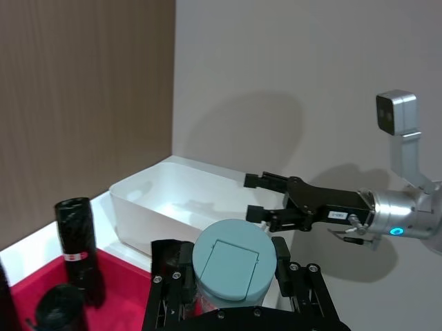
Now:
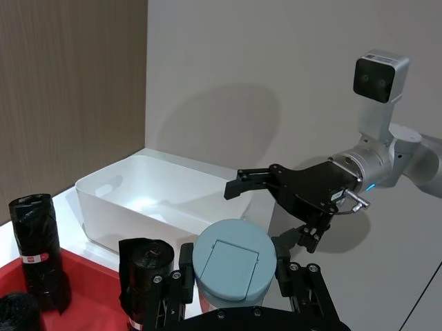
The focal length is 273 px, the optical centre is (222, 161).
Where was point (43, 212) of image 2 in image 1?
[83, 214]
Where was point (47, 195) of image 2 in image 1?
[86, 198]
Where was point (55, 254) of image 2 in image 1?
[92, 254]
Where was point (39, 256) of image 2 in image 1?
[79, 255]
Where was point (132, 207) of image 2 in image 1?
[162, 211]
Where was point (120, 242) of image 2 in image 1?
[152, 242]
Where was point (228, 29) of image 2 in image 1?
[253, 39]
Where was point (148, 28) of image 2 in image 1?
[176, 41]
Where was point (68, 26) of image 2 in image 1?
[104, 43]
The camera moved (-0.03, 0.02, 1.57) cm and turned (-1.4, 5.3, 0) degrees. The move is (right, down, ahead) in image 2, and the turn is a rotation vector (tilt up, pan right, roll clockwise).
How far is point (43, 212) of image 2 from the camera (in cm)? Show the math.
Same point in image 1: (83, 214)
Lens distortion: small
With the camera's turn undone = (83, 214) rotated by (1.4, -5.3, 0) degrees = (50, 210)
Shift in x = 50 - 43 = 7 px, too small to triangulate
Estimated depth ≈ 33.8 cm
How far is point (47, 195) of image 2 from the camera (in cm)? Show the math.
Same point in image 1: (86, 198)
Lens distortion: small
With the camera's turn undone = (86, 198) rotated by (1.4, -5.3, 0) degrees = (53, 193)
Shift in x = 53 - 47 = 6 px, too small to triangulate
Estimated depth ≈ 35.9 cm
